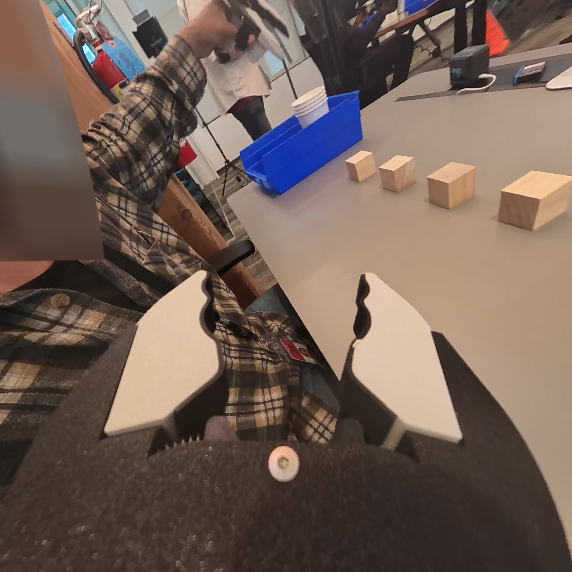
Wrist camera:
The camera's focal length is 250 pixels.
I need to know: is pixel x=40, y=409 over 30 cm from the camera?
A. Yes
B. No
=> B
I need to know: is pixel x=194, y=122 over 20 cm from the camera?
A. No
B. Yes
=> B
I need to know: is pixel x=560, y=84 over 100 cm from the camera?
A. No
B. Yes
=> A
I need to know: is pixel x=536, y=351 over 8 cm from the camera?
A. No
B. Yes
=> B
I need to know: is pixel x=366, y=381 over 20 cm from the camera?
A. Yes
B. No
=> B
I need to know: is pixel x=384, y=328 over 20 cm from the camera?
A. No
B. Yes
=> A
